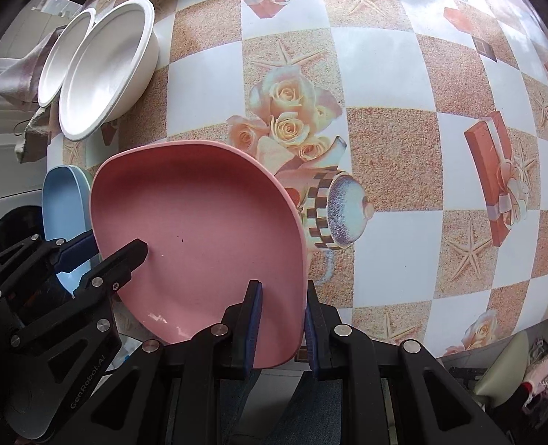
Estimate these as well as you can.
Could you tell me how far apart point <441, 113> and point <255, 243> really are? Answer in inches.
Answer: 6.9
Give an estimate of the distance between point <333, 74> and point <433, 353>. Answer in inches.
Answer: 11.1
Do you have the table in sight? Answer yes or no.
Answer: yes
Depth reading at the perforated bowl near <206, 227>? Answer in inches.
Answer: no perforated bowl visible
